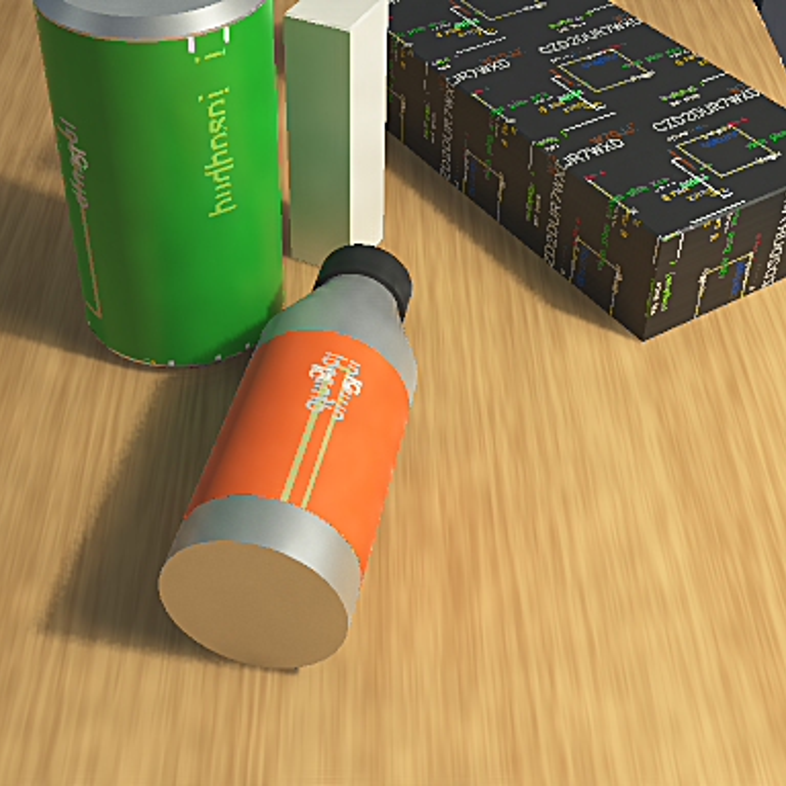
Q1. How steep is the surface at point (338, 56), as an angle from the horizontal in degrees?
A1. 90

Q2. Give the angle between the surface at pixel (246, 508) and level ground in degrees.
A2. 8

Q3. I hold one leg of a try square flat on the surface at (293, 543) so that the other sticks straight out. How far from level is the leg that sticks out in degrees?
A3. 66

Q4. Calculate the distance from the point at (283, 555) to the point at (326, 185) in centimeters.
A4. 17

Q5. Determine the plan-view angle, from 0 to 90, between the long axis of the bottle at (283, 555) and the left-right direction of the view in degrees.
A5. 79

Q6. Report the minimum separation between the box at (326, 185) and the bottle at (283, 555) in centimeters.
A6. 3

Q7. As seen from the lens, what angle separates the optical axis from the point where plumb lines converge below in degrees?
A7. 47

